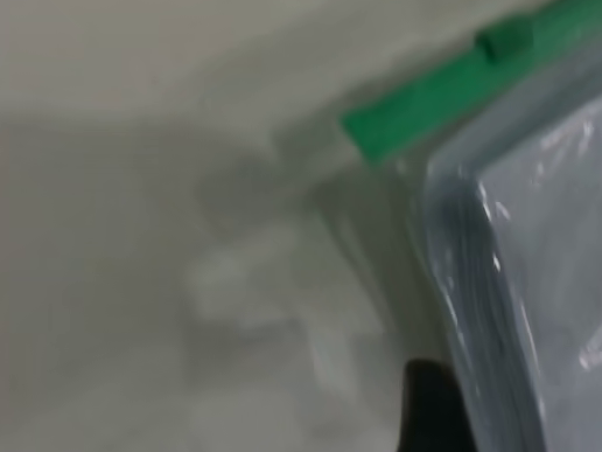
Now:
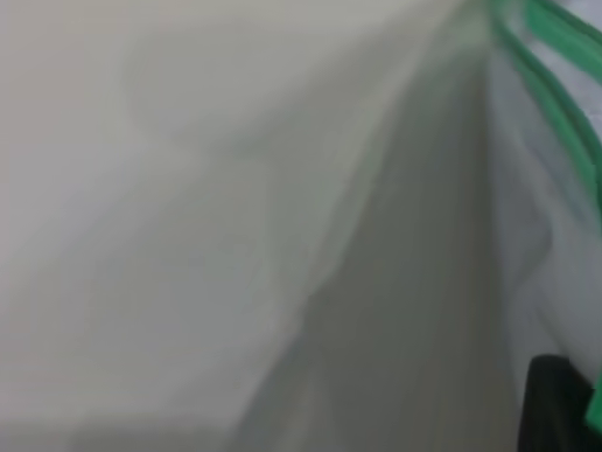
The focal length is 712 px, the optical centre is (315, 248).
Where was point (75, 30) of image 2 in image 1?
out of view
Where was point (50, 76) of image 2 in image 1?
out of view
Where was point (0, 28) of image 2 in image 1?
out of view
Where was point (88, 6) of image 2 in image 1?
out of view
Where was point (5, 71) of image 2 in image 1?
out of view
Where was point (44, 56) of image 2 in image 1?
out of view
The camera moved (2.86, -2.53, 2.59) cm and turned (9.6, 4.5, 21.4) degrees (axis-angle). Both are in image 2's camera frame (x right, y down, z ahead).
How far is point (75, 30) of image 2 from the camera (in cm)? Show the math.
Match in image 1: out of view, so can't triangulate
Depth ~ 13.3 cm
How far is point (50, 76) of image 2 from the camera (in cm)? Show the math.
Match in image 1: out of view, so can't triangulate
Depth ~ 12.8 cm
